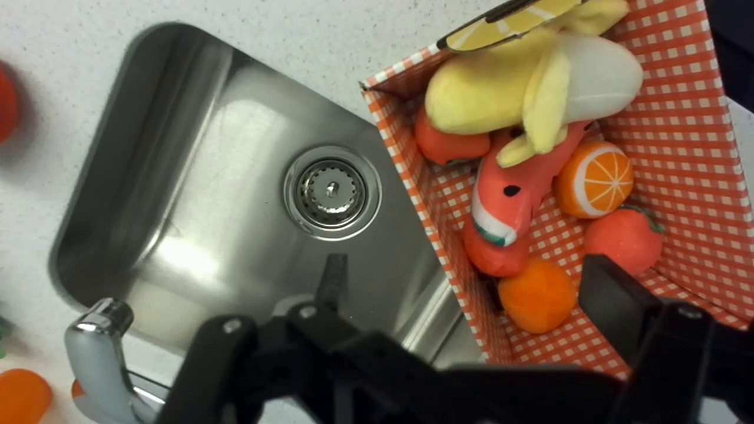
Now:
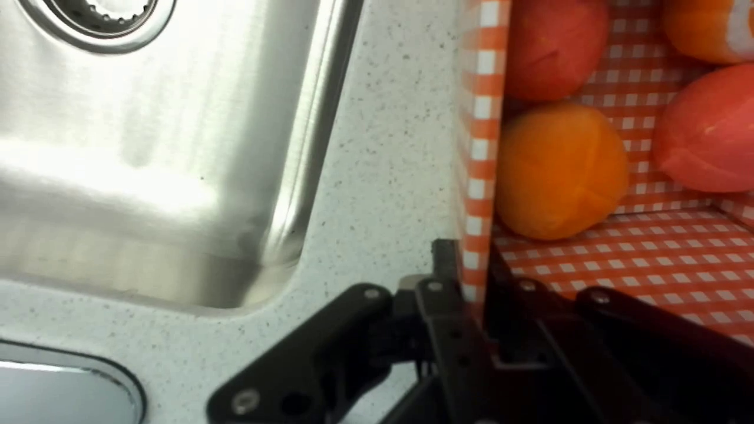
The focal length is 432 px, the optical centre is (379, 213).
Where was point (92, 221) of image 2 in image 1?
hidden
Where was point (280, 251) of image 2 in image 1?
hidden
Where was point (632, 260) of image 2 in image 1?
out of view
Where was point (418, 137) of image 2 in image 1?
hidden
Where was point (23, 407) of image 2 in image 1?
out of view
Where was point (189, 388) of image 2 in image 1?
out of view
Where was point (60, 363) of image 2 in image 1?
out of view
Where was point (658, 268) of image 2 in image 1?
out of view
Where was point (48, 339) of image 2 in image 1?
out of view
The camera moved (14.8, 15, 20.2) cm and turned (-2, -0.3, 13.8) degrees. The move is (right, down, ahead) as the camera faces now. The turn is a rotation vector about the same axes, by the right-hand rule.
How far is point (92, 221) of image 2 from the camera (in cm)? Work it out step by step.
Same point in image 1: hidden, so can't triangulate
Depth ~ 33.7 cm
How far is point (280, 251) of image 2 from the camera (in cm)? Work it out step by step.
Same point in image 1: hidden, so can't triangulate
Depth ~ 34.3 cm
